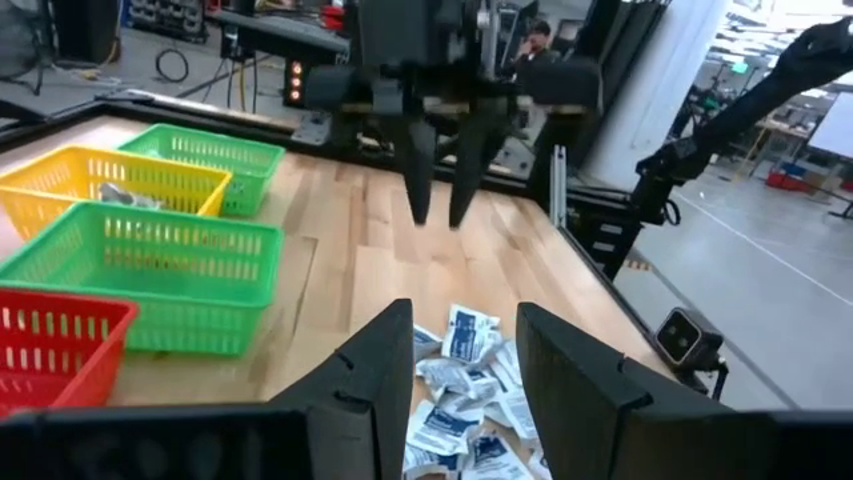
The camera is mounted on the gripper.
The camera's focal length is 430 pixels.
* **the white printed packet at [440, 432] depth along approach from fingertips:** 14 centimetres
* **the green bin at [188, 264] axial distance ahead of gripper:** 25 centimetres
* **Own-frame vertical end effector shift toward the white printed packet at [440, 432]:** down
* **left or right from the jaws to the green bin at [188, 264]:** left
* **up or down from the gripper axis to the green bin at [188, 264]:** down
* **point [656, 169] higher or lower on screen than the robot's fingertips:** higher
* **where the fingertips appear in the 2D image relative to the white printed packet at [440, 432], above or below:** above
